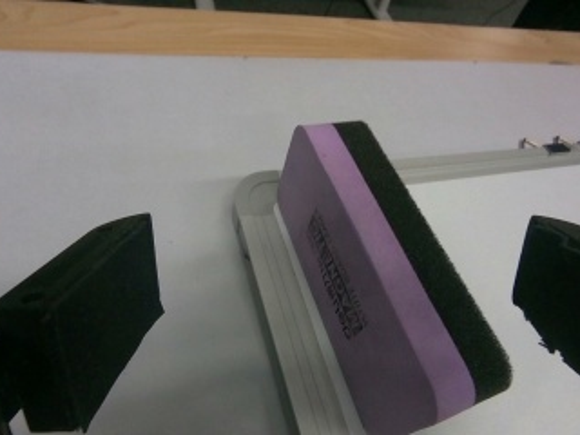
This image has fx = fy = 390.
How far back from the lens is the eraser at (x=386, y=280)? Use a full sentence. Answer: The photo places the eraser at (x=386, y=280) at a depth of 11.4 centimetres.
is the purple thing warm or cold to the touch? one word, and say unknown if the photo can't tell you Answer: unknown
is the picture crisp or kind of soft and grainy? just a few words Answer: a bit soft and grainy
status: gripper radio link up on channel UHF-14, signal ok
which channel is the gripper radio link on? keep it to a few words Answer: channel UHF-14
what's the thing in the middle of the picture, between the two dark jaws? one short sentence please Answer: it's a purple whiteboard eraser with a dark felt-like pad.
Quick one: depth of the point at (x=13, y=405)? Use a full sentence. Answer: The point at (x=13, y=405) appears at a camera distance of 6.2 centimetres.
